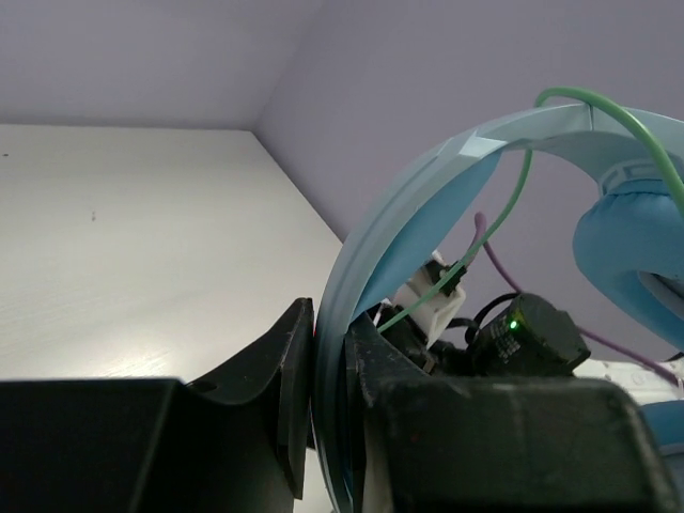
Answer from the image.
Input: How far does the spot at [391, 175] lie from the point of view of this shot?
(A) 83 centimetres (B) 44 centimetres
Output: A
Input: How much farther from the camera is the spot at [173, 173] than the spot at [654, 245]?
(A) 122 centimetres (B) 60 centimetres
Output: B
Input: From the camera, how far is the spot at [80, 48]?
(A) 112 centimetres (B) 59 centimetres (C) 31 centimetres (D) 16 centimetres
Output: B
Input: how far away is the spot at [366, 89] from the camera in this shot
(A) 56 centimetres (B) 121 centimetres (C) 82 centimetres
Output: C
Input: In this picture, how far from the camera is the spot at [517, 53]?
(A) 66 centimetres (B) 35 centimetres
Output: A
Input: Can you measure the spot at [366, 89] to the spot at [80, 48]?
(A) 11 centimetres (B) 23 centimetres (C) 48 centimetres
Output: C
